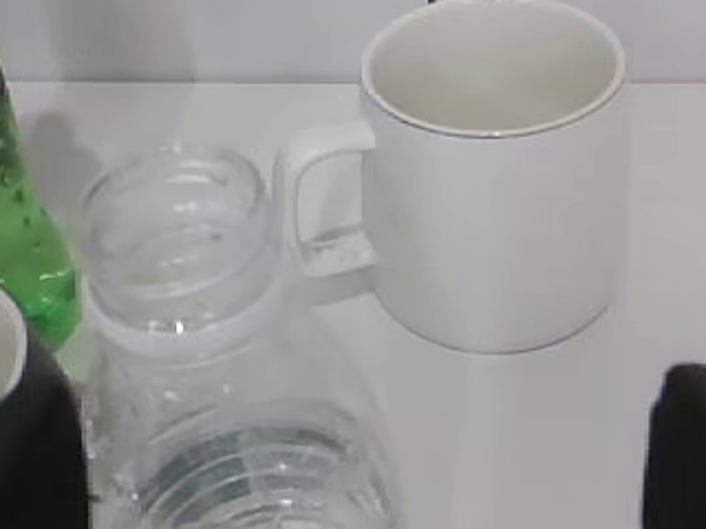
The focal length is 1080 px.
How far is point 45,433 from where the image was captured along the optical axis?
0.11 metres

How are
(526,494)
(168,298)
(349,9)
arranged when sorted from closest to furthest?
(168,298) < (526,494) < (349,9)

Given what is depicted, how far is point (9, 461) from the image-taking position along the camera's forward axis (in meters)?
0.10

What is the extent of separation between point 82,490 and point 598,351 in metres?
0.24

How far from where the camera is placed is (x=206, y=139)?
1.482ft

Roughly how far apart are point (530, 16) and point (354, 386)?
13.1cm

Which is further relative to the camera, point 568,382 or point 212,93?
point 212,93

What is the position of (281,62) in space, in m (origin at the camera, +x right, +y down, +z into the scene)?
(-0.031, -0.088, 0.472)

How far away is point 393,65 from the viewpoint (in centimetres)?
34.1

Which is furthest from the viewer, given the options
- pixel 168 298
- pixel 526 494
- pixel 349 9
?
pixel 349 9

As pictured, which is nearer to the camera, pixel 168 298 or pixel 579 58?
pixel 168 298

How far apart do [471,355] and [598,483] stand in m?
0.06

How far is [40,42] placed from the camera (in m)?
0.49

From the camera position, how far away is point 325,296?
372 millimetres

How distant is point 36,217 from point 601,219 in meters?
0.18

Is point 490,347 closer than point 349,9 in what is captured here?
Yes

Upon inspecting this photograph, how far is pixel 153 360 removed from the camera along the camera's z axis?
0.525 ft

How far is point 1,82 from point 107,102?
0.16 m

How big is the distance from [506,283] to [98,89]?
24.5 centimetres

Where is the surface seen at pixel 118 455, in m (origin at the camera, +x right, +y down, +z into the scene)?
(-0.038, 0.031, 0.177)

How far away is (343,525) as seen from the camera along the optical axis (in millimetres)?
190

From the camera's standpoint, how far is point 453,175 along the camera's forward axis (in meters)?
0.30

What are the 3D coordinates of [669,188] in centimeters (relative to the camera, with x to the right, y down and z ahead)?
(11.6, -2.8, 39.5)
